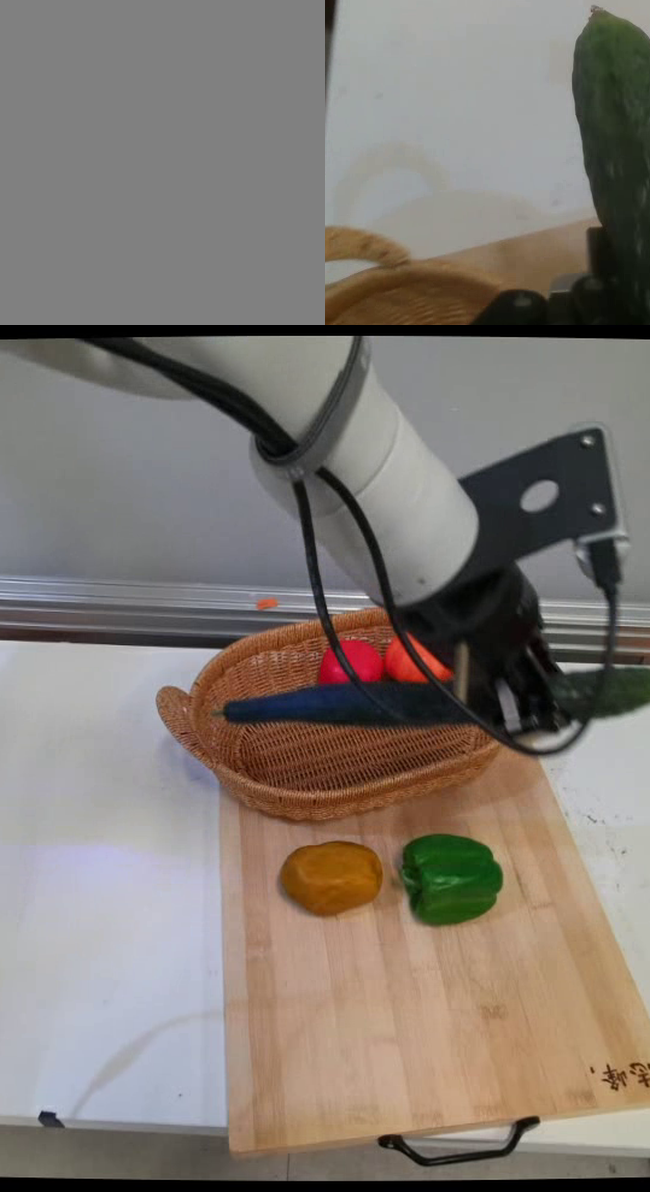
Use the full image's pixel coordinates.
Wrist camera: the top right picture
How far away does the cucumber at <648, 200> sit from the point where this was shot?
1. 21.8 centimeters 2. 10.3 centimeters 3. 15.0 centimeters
3
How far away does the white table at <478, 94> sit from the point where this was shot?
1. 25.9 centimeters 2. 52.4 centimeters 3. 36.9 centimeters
2
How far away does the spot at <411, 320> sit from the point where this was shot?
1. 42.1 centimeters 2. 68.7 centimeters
1
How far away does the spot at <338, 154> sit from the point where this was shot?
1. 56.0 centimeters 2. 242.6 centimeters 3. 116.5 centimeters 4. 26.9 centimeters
1
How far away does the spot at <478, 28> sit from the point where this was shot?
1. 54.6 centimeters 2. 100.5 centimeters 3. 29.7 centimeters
1
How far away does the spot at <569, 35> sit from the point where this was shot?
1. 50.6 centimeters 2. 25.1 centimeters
1
